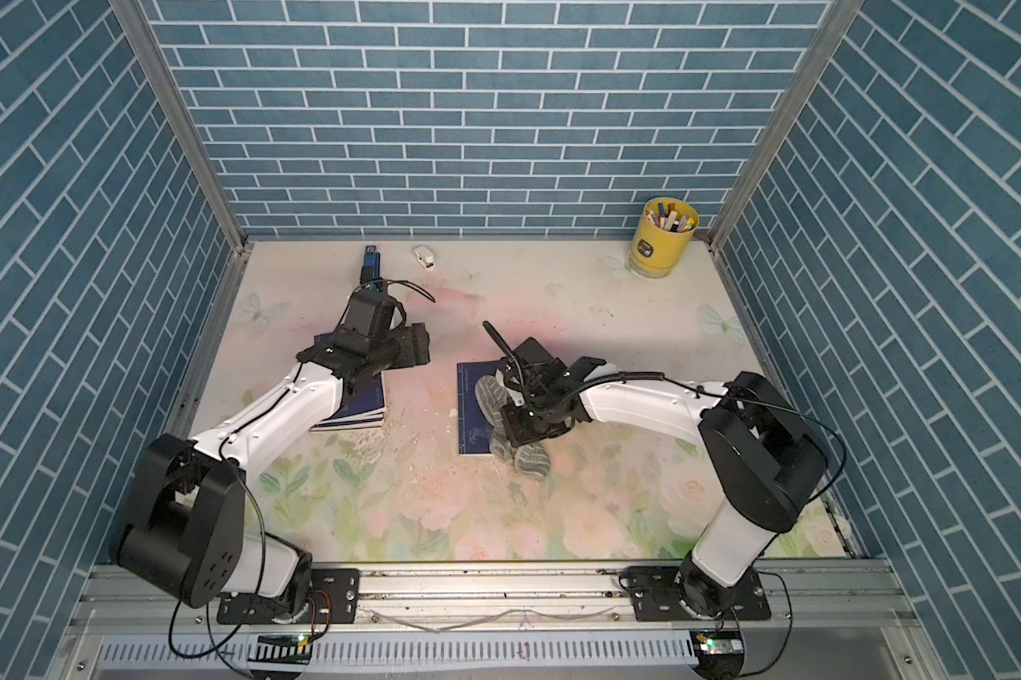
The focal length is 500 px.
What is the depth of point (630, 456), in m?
0.897
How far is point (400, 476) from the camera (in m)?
0.871
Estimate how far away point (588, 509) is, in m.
0.843
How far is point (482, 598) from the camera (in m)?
0.766
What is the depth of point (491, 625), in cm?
73.1
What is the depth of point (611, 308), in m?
1.108
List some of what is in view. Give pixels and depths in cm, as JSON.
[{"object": "yellow pen holder cup", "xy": [661, 243], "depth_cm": 108.7}, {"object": "aluminium base rail", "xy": [471, 625], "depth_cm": 73.3}]
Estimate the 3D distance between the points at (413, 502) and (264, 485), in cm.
25.7
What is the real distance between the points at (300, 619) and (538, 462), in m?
0.428
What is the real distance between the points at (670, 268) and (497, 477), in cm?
62.2
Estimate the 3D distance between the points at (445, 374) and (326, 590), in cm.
40.8
